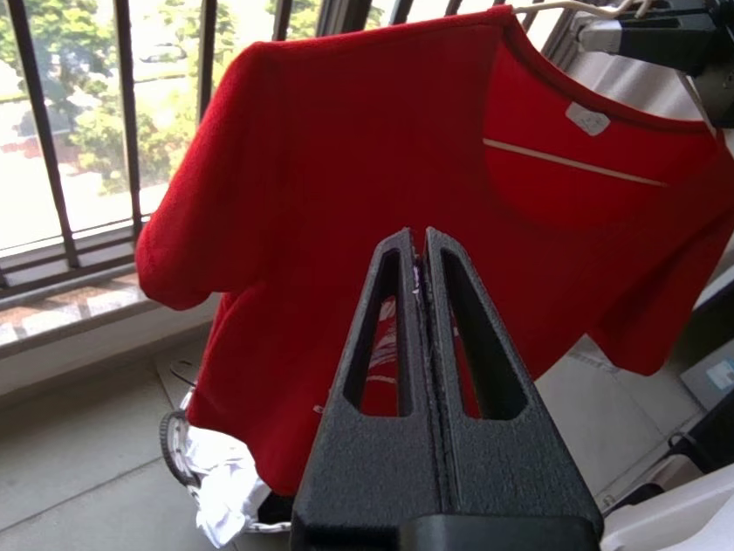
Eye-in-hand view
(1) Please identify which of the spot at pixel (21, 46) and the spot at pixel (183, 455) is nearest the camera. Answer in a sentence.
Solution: The spot at pixel (21, 46) sits closer.
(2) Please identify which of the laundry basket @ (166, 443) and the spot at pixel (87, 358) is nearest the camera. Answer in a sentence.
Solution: The laundry basket @ (166, 443) sits closer.
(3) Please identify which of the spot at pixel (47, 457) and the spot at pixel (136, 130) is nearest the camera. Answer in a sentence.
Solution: The spot at pixel (136, 130) sits closer.
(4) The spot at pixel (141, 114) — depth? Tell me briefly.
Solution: Depth: 994 mm.
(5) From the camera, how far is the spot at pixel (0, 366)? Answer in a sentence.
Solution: I'd say 1124 mm.
